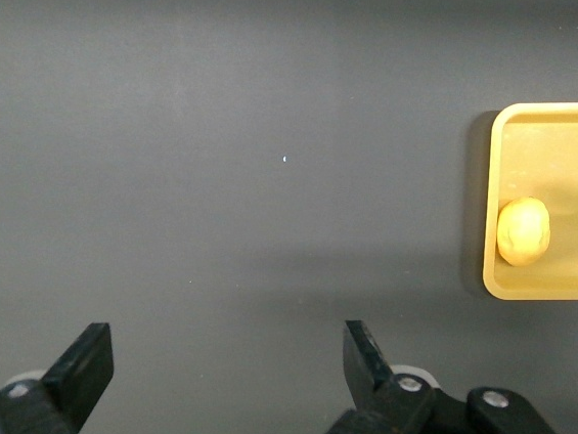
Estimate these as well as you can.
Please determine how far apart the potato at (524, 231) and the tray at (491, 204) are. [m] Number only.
0.05
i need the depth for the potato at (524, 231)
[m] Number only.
0.51
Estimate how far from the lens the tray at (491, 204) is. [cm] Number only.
53
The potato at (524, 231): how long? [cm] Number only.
9
